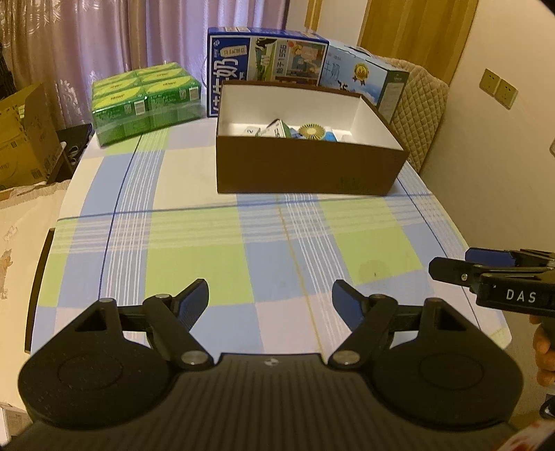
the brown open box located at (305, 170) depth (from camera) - 16.8in
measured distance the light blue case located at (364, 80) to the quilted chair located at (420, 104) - 15.9in
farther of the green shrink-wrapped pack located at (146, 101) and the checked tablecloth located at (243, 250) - the green shrink-wrapped pack
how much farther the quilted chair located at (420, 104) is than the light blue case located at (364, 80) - 9.0in
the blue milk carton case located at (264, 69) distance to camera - 21.0in
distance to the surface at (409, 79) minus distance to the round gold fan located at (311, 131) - 6.6in
